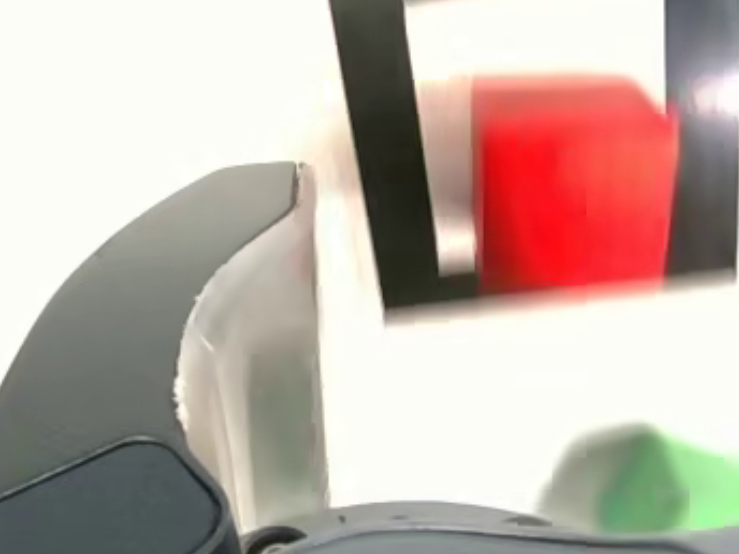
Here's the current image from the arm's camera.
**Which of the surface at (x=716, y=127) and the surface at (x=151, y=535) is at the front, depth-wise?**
surface at (x=151, y=535)

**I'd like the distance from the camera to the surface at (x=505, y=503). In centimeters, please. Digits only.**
27.8

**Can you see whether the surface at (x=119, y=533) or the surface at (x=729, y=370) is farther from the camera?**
surface at (x=729, y=370)

